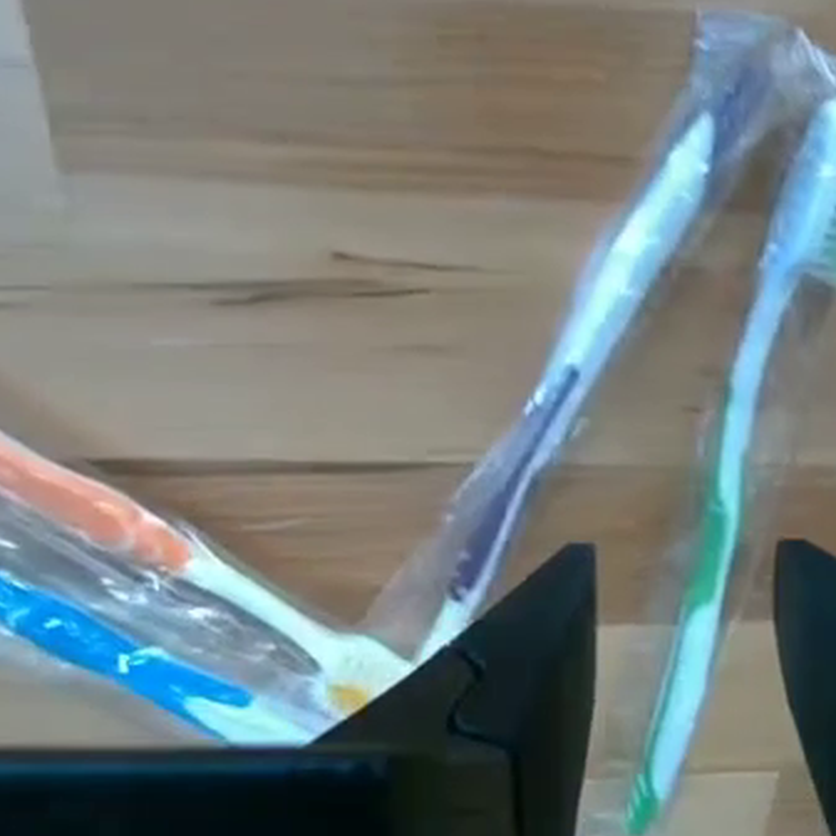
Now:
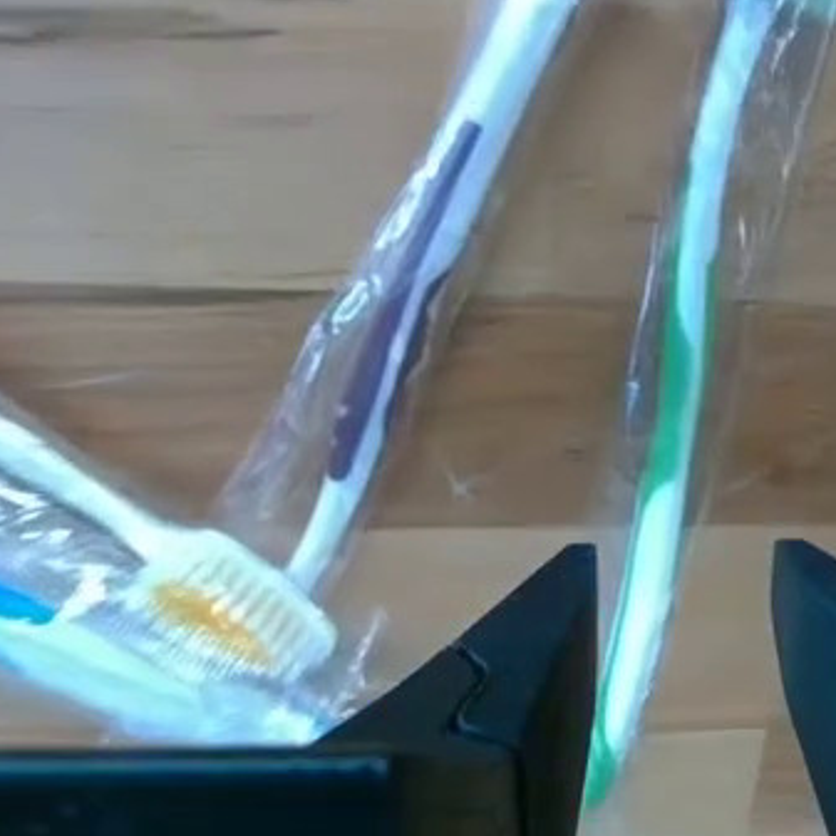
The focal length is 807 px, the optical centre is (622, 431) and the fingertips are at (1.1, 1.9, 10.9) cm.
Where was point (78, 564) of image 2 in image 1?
[268, 663]
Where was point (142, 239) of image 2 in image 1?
[321, 432]
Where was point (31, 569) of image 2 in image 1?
[236, 668]
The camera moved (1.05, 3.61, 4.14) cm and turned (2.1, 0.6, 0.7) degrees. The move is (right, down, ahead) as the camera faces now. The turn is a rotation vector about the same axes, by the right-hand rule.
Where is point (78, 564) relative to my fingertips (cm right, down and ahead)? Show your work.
Match in image 1: (268, 663)
Lens distortion: small
Corrected for the turn = (268, 663) rotated by (-2.1, -0.6, -0.7) degrees = (257, 701)
Shift in x = 257 - 78 = 179 px
Pixels from centre = 257 - 622 = -365 px
Depth = (focal length · move right - pixels from centre · move ahead) / shift = (807 · 1.05 - (-365) · 4.14) / 179 = (847.35 - (-1511.1)) / 179 = 2358.45 / 179 = 13.2 cm
Right of the camera = (x - centre x) · depth / focal length = (78 - 622) · 13.2 / 807 = -8.9 cm
Down from the camera = (y - centre y) · depth / focal length = (564 - 431) · 13.2 / 807 = 2.2 cm
From the fingertips = (right, down, depth) - fingertips = (-8.9, 2.2, 13.2) - (1.1, 1.9, 10.9) = (-10.0, 0.3, 2.3) cm
Between the fingers? no
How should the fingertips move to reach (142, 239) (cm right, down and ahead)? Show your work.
Match in image 1: (321, 432)
Lens distortion: small
Corrected for the turn = (321, 432) rotated by (-2.1, -0.6, -0.7) degrees = (311, 465)
Shift in y = 465 - 239 = 226 px
Pixels from centre = 465 - 431 = 34 px
Depth = (focal length · move down - pixels from centre · move ahead) / shift = (807 · 3.61 - 34 · 4.14) / 226 = (2913.27 - 140.76) / 226 = 2772.51 / 226 = 12.3 cm
Right of the camera = (x - centre x) · depth / focal length = (142 - 622) · 12.3 / 807 = -7.3 cm
Down from the camera = (y - centre y) · depth / focal length = (239 - 431) · 12.3 / 807 = -2.9 cm
From the fingertips = (right, down, depth) - fingertips = (-7.3, -2.9, 12.3) - (1.1, 1.9, 10.9) = (-8.4, -4.8, 1.4) cm
Between the fingers? no
